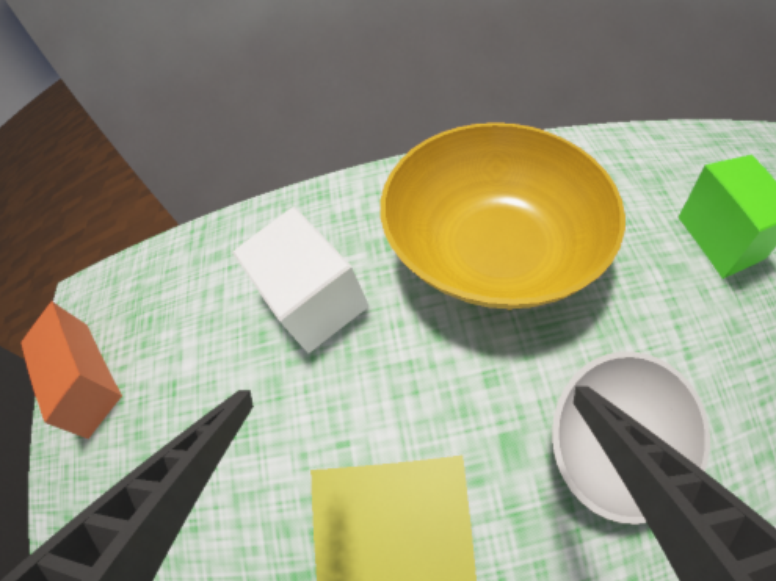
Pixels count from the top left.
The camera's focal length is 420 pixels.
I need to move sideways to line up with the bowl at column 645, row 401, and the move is 12.2 cm to the right.
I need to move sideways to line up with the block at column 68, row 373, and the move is 22.2 cm to the left.
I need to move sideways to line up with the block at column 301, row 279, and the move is 5.6 cm to the left.
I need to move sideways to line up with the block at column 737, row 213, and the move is 19.1 cm to the right.
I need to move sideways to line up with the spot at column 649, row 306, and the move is 14.2 cm to the right.
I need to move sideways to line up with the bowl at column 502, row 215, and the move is 5.8 cm to the right.
